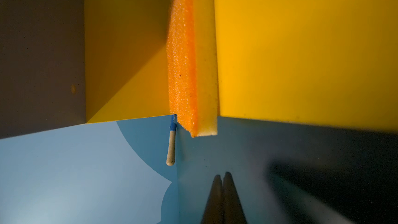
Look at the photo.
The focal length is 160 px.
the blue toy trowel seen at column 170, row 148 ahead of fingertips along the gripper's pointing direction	27.3 cm
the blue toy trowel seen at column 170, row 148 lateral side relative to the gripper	Left
